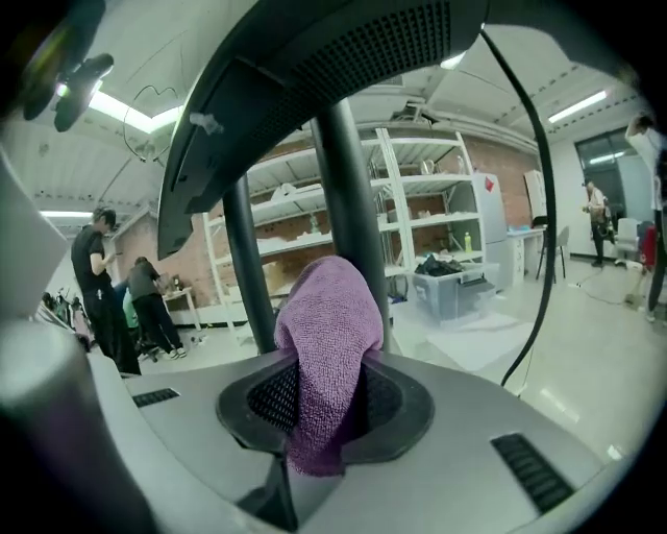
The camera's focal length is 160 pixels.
dist the surface at 422,178 to the cloth at 328,323, in feet?

5.8

The cloth at 328,323 is how far from the camera, in feet?

0.3

Say whether the surface at 416,169 is located less than 4 feet from the camera that shot this. True or false?

false

